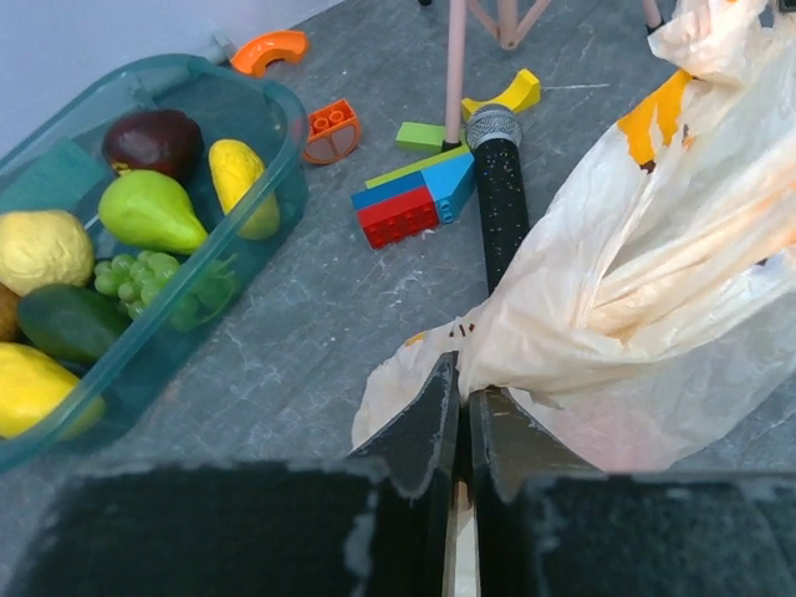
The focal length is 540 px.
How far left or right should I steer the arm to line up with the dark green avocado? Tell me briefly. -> Looks like 12.0 in to the left.
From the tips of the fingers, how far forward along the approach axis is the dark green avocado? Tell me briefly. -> The dark green avocado: 6.6 in.
